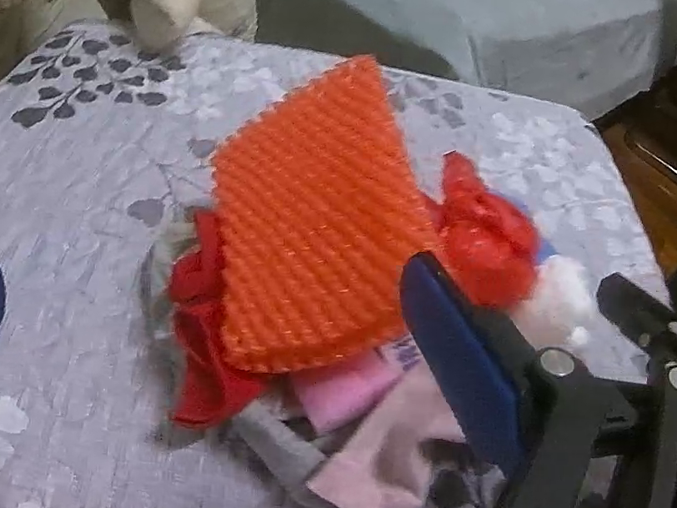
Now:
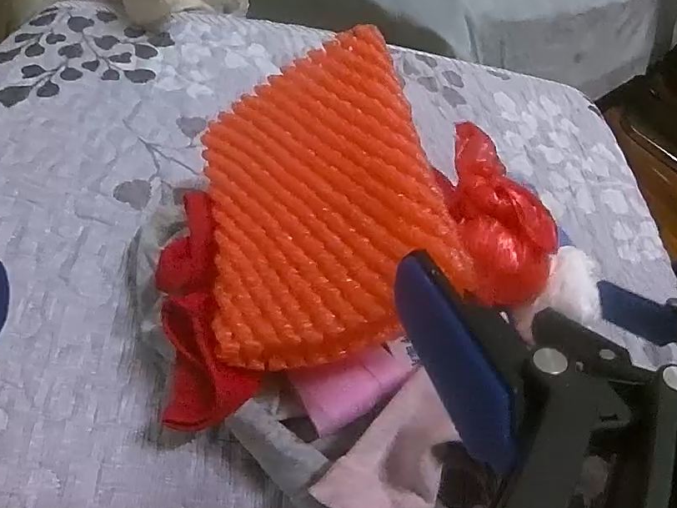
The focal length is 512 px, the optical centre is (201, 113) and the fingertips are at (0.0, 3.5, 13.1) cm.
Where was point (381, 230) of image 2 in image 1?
[373, 245]
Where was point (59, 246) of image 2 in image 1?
[77, 260]
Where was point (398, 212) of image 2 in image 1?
[388, 229]
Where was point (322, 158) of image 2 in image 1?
[320, 179]
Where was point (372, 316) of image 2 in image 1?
[364, 323]
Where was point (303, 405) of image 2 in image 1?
[303, 406]
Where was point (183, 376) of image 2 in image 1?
[194, 379]
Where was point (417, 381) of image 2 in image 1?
[405, 384]
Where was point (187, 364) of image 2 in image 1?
[197, 368]
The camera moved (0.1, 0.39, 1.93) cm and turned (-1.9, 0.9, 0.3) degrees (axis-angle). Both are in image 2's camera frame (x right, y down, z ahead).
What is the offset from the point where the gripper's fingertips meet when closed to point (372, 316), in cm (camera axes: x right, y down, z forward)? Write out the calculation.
Same point in image 1: (364, 323)
Lens distortion: noticeable, but triangulation still works here
Without the rotation = (364, 323) rotated by (1.9, -0.9, -0.3) degrees = (354, 302)
Shift in x = 354 − 372 = -18 px
Pixels from centre = 354 − 201 = 153 px
Depth = (focal length × move right − pixels from centre × move ahead) ÷ shift = (512 × 0.1 − 153 × 1.93) ÷ (-18) = (51.2 − 295.29) ÷ (-18) = -244.09 ÷ (-18) = 13.6 cm
Right of the camera ≈ 5.0 cm
Down from the camera ≈ 5.9 cm
From the fingertips = (right, down, depth) − fingertips = (5.0, 5.9, 13.6) − (0.0, 3.5, 13.1) = (5.0, 2.4, 0.5) cm
Is that point where the fingertips would close? no
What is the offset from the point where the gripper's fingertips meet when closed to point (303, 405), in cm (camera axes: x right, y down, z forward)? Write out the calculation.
Same point in image 1: (303, 406)
Lens distortion: too large to triangulate
Depth ≈ 16.9 cm
Right of the camera ≈ 3.9 cm
Down from the camera ≈ 11.1 cm
From the fingertips = (right, down, depth) − fingertips = (3.9, 11.1, 16.9) − (0.0, 3.5, 13.1) = (3.9, 7.6, 3.8) cm
Is that point where the fingertips would close? no
